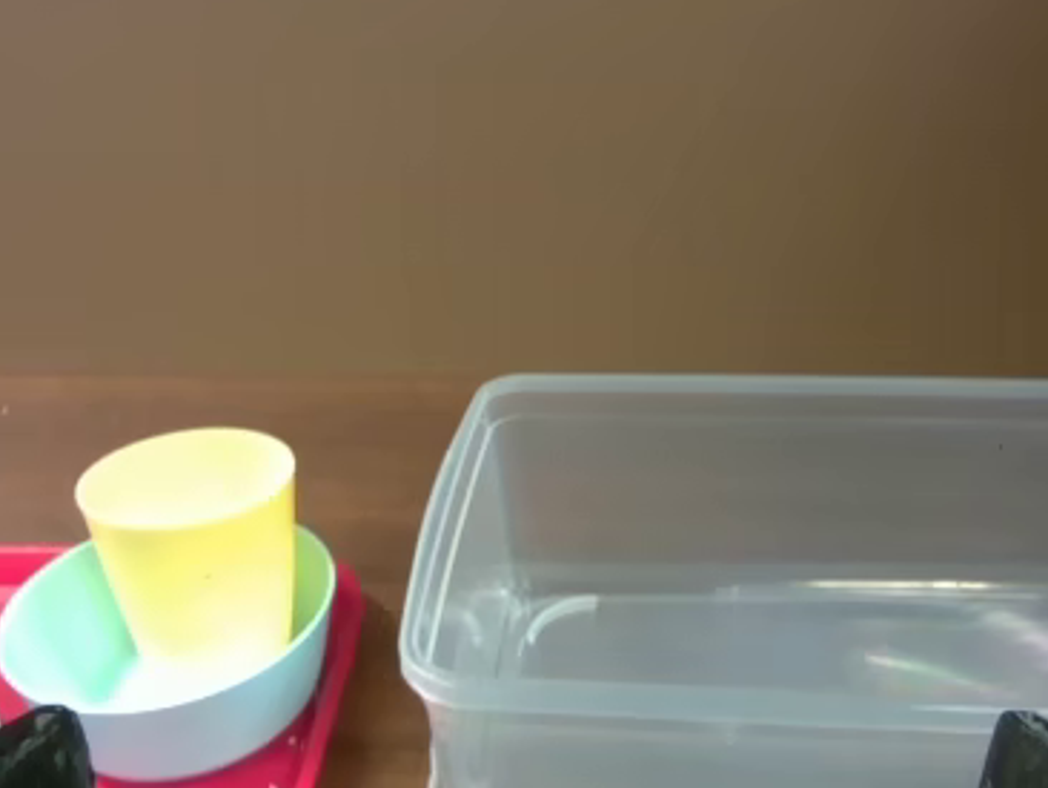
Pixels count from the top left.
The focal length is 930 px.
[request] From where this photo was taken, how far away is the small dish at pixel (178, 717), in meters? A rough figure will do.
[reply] Approximately 0.30 m.
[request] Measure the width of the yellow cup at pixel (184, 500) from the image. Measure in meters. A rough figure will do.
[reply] Approximately 0.07 m.
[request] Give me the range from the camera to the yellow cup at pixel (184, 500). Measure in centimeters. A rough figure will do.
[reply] Approximately 34 cm.
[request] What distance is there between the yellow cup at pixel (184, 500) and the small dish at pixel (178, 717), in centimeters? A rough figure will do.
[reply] Approximately 8 cm.
